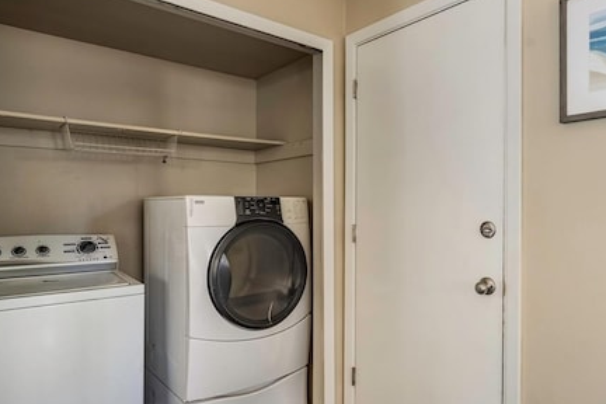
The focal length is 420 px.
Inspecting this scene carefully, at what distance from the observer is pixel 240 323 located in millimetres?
2046

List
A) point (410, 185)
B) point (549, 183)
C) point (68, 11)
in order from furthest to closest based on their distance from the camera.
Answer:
point (68, 11) > point (410, 185) > point (549, 183)

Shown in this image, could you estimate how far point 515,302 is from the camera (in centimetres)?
142

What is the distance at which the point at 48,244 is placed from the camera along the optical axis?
2159mm

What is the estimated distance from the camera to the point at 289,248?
2.24 metres

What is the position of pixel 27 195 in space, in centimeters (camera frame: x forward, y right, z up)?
(241, -143, 3)

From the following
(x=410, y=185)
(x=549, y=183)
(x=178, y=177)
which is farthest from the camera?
(x=178, y=177)

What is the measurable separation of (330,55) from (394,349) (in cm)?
147

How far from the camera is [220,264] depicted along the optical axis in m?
2.02

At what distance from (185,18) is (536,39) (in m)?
1.62

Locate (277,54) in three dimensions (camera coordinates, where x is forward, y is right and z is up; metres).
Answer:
(2.63, -0.14, 0.90)

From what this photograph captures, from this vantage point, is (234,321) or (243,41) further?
(243,41)

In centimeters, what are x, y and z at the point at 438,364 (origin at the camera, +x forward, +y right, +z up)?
(169, 57, -67)

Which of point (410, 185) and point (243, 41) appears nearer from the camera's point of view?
point (410, 185)

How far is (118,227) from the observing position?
2624mm

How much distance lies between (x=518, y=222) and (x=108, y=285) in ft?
5.26

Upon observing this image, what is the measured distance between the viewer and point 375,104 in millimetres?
1990

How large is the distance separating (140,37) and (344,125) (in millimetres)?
1246

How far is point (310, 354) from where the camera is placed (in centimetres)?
240

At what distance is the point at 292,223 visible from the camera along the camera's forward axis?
7.40ft

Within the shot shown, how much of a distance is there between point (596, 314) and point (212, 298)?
1523 mm

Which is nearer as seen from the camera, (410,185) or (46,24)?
(410,185)

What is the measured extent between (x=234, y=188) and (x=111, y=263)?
3.34 feet
